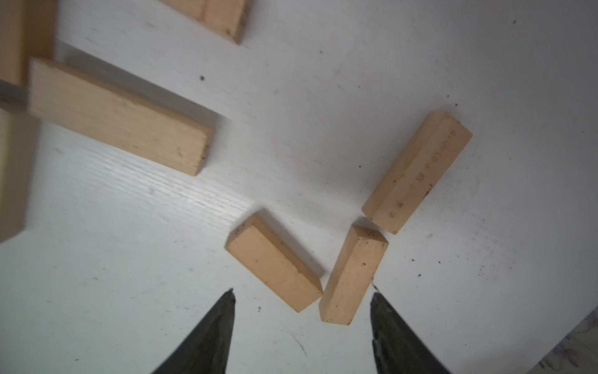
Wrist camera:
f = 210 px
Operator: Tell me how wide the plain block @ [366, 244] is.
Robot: 2.8cm, roughly.
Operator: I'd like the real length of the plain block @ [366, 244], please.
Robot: It's about 7.6cm long.
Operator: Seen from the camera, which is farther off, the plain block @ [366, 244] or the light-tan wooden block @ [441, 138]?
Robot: The plain block, it's more distant.
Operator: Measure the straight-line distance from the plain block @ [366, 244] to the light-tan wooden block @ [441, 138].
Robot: That's roughly 7.6cm.
